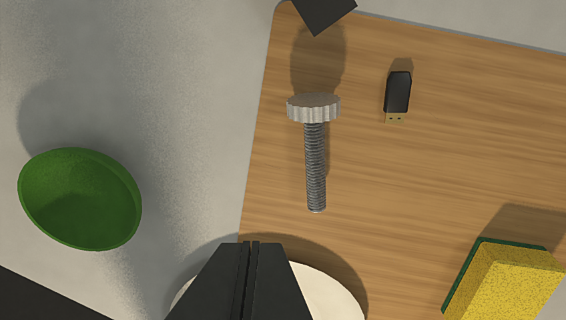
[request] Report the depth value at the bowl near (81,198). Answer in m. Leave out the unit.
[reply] 0.309
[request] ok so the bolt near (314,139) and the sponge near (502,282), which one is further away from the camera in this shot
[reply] sponge
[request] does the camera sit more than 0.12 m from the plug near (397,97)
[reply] Yes
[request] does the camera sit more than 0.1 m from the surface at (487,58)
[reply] Yes
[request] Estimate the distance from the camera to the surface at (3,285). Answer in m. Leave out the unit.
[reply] 1.221
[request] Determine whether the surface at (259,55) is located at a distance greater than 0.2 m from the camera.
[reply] Yes
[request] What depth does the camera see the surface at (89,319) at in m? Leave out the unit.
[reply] 1.284
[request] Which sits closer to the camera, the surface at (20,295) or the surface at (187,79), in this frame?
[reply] surface at (187,79)
